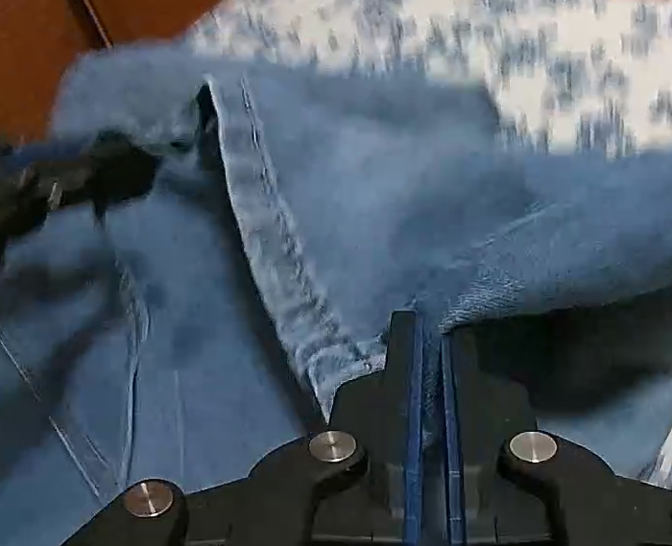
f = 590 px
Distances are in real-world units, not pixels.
direct distance the point at x=305, y=461–the point at x=44, y=175 - 16cm
lens-to-point at x=303, y=506 distance - 8cm
the point at x=305, y=461 distance to camera - 8cm
distance from camera to the point at x=361, y=527 - 8cm
lens-to-point at x=36, y=0 distance - 75cm
depth to the point at x=44, y=175 - 19cm
